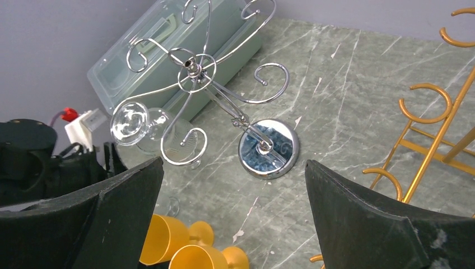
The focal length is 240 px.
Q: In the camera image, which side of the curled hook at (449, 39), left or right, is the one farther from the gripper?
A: right
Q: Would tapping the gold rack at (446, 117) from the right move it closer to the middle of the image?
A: yes
